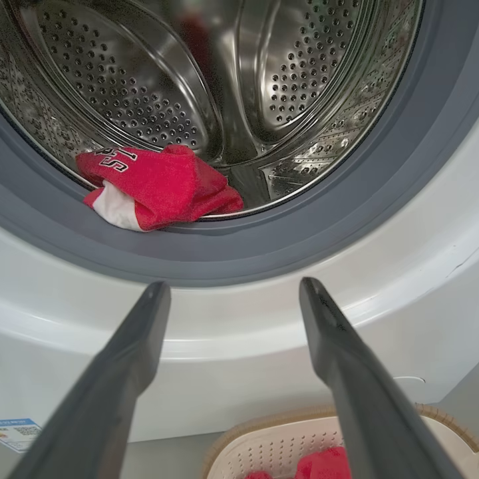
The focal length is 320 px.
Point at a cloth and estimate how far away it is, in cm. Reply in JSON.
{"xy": [159, 190], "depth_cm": 25.4}
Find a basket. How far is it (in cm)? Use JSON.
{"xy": [266, 443], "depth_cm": 33.8}
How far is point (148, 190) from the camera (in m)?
0.251
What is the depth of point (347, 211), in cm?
22.6
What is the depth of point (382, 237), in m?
0.240
